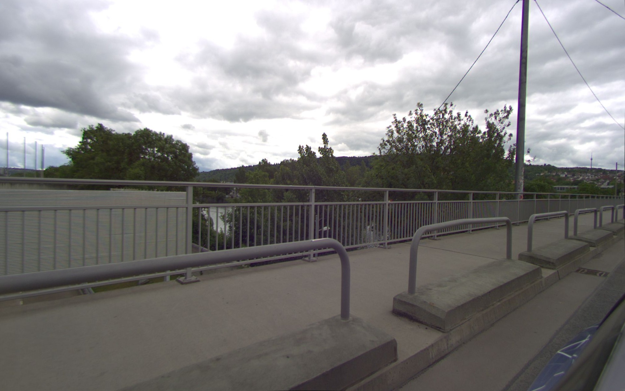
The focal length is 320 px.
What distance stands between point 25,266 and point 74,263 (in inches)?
72.4

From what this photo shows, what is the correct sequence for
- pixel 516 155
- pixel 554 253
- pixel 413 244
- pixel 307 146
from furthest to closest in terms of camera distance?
pixel 307 146
pixel 516 155
pixel 413 244
pixel 554 253

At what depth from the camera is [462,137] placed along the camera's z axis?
15.7 meters

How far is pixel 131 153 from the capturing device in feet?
146

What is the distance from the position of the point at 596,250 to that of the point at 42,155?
255ft

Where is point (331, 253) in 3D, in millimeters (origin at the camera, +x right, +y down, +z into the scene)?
(1813, 4581, 25052)

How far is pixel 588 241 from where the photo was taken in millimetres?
7806

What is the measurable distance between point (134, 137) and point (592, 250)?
4438cm

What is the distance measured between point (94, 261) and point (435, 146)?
59.2ft

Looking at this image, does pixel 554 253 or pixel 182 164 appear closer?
pixel 554 253

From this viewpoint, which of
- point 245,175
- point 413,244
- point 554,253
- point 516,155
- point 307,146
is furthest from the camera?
point 245,175

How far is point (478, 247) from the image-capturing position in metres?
7.50

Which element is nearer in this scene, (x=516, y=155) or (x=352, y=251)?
(x=516, y=155)

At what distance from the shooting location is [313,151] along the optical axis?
25.2 m

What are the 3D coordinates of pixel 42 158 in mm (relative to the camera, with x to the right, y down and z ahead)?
(-49597, -6037, 60328)

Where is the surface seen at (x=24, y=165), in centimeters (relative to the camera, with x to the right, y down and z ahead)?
(-4209, -383, 4787)

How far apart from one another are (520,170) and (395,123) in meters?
6.02

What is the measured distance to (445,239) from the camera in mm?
8549

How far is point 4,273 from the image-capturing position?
14474mm

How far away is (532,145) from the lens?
17.0 meters

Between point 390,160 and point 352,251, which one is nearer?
point 390,160

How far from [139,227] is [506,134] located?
67.4ft

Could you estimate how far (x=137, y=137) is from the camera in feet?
132
